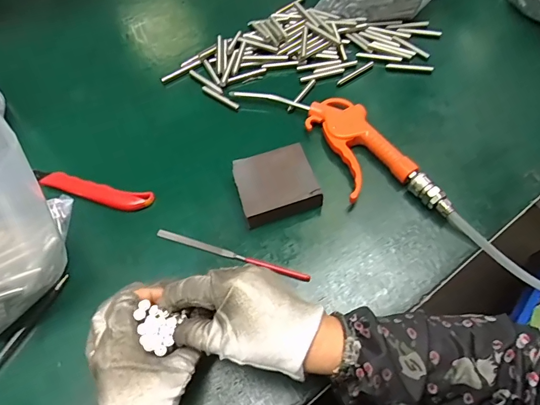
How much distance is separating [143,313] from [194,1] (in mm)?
513

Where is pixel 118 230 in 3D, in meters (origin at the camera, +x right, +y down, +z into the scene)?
(-0.161, 0.030, 0.429)

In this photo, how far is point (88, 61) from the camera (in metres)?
0.56

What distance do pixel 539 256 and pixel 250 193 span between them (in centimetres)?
110.8

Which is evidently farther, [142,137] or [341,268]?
[142,137]

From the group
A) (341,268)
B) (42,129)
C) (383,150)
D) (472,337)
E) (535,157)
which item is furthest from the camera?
(535,157)

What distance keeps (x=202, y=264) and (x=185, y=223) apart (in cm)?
5.4

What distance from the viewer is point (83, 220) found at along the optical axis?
16.86 inches

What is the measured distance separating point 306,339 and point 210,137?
0.34 meters

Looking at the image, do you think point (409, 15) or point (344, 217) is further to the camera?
point (409, 15)

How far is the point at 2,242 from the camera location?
0.34 m

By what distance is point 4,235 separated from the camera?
13.64 inches

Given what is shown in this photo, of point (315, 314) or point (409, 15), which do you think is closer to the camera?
point (315, 314)

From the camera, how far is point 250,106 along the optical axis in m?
0.51

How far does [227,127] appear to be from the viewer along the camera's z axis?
52.3 centimetres

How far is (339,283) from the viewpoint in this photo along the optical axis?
1.228 ft

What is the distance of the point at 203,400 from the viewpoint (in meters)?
0.33

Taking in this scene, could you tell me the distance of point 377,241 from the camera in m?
0.40

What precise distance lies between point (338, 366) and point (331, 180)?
224mm

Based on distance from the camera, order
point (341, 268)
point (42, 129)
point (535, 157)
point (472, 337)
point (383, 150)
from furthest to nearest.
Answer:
point (535, 157) → point (42, 129) → point (383, 150) → point (341, 268) → point (472, 337)

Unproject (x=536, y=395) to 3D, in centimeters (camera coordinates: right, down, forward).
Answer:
(17.6, 12.8, 25.6)

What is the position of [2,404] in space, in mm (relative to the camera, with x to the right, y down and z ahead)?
(-222, 168, 336)

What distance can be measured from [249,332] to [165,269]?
0.16 meters
